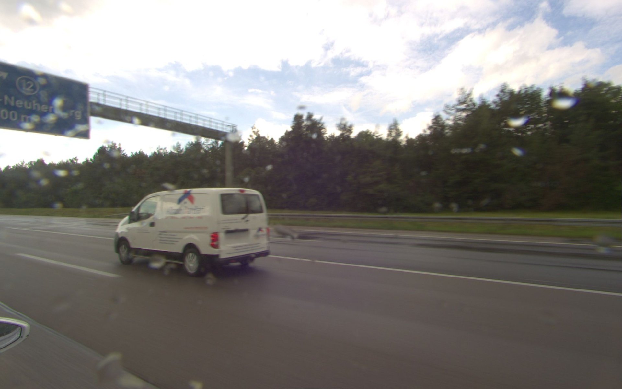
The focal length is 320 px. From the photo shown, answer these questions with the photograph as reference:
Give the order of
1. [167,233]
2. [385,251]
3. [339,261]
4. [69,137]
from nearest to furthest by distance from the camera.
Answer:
[167,233] < [339,261] < [385,251] < [69,137]

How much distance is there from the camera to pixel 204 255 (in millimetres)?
6354

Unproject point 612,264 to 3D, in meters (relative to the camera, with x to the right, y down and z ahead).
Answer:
(7.55, 1.53, 7.97)

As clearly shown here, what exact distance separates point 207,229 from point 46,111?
1952 centimetres

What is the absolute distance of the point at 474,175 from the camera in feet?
98.2

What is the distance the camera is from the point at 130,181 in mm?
54175

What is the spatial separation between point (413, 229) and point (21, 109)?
913 inches

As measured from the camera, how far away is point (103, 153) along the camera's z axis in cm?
2145

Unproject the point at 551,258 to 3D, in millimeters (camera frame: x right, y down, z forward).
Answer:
(6556, 1525, 8689)

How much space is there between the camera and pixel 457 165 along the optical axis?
1239 inches

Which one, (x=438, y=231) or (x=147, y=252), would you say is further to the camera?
(x=438, y=231)

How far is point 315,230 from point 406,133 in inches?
831

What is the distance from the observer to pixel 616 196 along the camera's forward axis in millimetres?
25364

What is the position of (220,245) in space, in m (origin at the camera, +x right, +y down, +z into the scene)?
(-1.75, 0.84, 6.12)

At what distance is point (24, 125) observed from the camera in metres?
18.2

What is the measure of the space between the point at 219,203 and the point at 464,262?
6.18 meters

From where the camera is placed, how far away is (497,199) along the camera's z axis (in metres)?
31.1

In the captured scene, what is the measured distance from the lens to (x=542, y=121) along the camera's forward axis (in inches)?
1413

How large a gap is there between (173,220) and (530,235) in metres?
15.4

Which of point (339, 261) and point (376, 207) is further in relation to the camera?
point (376, 207)

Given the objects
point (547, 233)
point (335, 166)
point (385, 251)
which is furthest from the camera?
point (335, 166)

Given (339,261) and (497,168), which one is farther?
(497,168)

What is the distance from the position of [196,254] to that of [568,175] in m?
32.3
